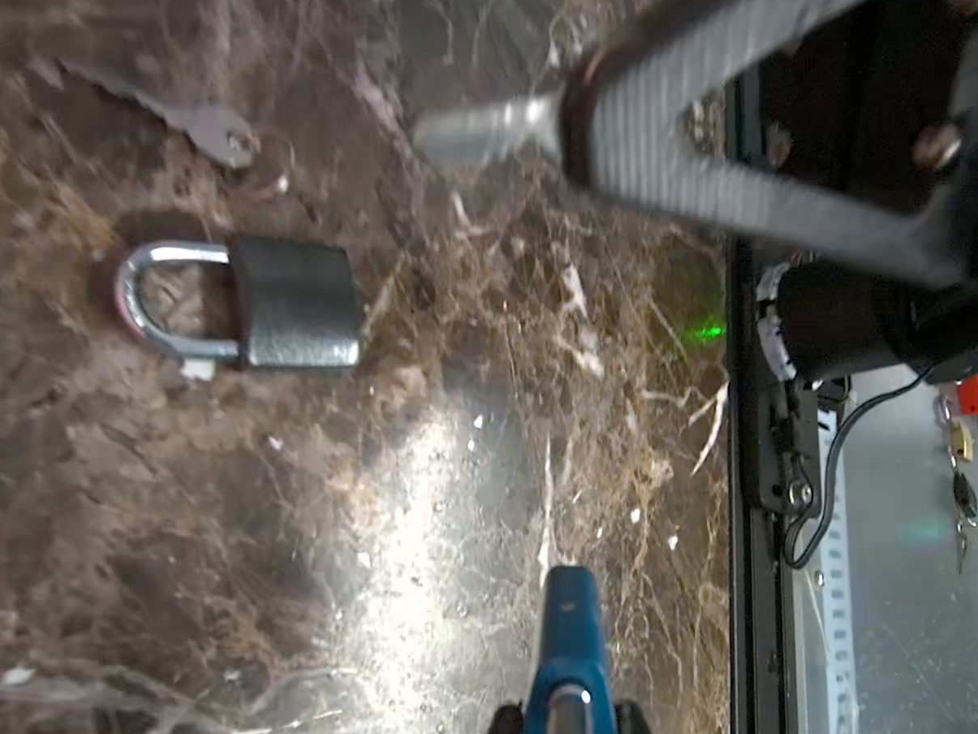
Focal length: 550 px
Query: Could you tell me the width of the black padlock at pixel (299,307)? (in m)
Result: 0.029 metres
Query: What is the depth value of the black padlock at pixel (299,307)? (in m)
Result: 0.139 metres
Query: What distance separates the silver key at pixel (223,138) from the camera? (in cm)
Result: 14.1 centimetres
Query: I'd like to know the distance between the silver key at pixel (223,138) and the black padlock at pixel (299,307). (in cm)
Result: 4.6 centimetres
